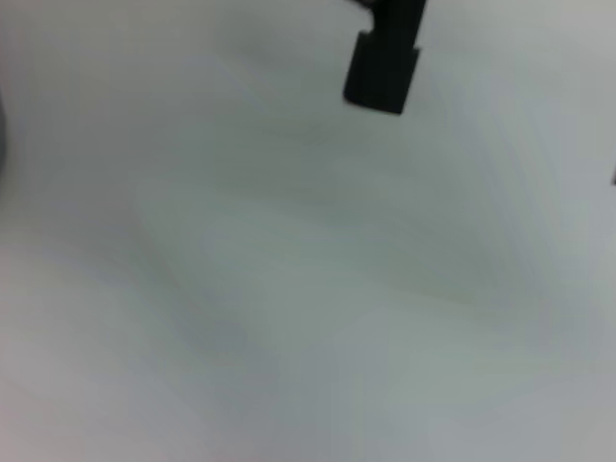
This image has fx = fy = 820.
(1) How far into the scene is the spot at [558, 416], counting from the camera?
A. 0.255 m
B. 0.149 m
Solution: A
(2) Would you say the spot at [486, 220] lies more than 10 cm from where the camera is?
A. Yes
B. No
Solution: A
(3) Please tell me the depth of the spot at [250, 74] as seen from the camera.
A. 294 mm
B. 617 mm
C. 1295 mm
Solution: A
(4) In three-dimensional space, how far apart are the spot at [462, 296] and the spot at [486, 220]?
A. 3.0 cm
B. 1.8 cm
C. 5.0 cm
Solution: A
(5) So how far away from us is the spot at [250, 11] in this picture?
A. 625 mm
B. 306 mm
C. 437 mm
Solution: B
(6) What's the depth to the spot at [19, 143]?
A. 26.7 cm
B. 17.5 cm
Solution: A
